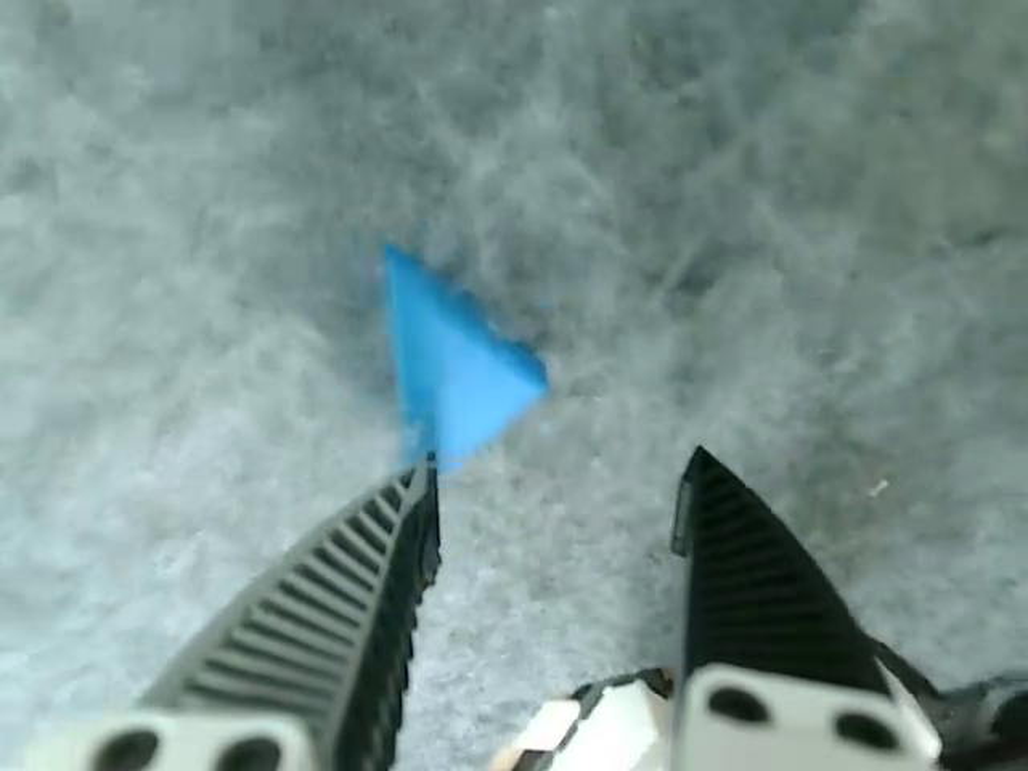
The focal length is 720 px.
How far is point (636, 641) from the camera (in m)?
0.174
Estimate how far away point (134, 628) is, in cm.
14.8
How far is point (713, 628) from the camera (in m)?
0.086
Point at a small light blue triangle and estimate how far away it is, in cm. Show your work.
Location: (458, 373)
Opposite edges: (394, 361), (521, 343)
Size in pixels = sqrt((521 - 394)**2 + (361 - 343)**2) = 128 px
True size ~ 2.2 cm
Depth = focal length * true size / size in pixels = 720 * 2.2 / 128 = 12.4 cm
